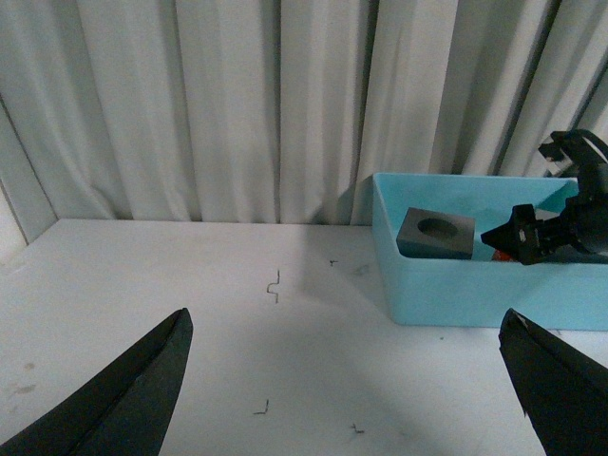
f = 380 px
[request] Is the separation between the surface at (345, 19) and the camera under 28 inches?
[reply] Yes
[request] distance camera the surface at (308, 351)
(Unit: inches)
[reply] 16.7 inches
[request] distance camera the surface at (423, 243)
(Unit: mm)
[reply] 456 millimetres
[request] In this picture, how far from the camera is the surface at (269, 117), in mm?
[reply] 552 millimetres
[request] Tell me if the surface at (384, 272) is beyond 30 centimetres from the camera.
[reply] Yes
